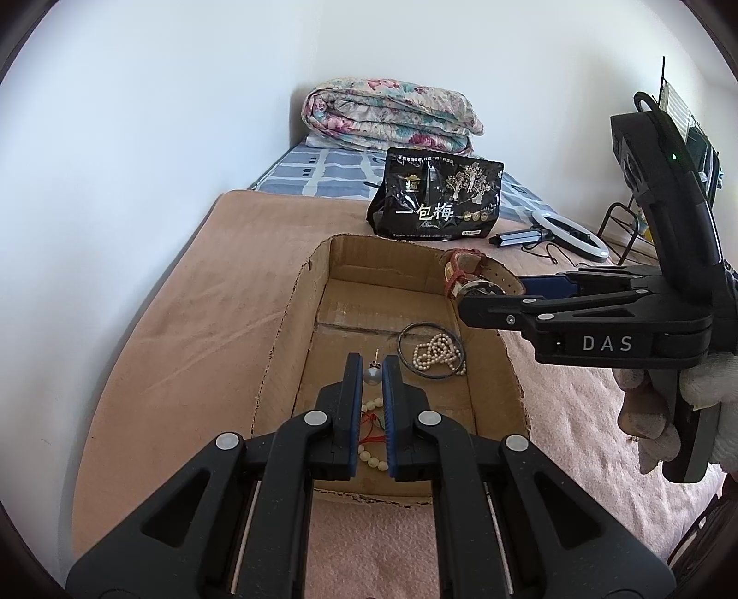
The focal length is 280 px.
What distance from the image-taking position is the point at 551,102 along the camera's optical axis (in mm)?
1249

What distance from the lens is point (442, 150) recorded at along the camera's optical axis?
107.8 centimetres

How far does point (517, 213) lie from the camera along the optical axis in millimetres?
727

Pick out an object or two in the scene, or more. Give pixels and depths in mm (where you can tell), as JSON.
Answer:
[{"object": "shallow cardboard box", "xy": [295, 295], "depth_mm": 237}, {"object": "black snack bag", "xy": [434, 198], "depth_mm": 438}, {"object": "ring light", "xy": [568, 235]}, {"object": "silver ball earring", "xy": [372, 376]}, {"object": "green charm", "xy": [380, 421]}, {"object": "pink blanket", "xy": [185, 300], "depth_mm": 286}]

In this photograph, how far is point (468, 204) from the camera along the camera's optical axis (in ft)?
1.52

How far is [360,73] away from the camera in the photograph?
3.959ft

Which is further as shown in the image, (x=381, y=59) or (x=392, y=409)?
(x=381, y=59)

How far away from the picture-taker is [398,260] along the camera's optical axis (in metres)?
0.33

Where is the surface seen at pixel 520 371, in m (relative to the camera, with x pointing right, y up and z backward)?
(0.166, -0.089, -0.274)

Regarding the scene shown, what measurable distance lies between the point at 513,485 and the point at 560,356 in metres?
0.06

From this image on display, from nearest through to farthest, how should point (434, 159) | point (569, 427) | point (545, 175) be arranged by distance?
point (569, 427), point (434, 159), point (545, 175)

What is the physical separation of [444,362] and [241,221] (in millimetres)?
386

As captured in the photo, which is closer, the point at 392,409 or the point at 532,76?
the point at 392,409

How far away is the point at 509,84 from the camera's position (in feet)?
3.98

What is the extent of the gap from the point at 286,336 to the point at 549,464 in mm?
192

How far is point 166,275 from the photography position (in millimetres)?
333

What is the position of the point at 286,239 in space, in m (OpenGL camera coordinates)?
(-0.128, 0.077, -0.417)

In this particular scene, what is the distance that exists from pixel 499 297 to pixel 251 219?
0.43m
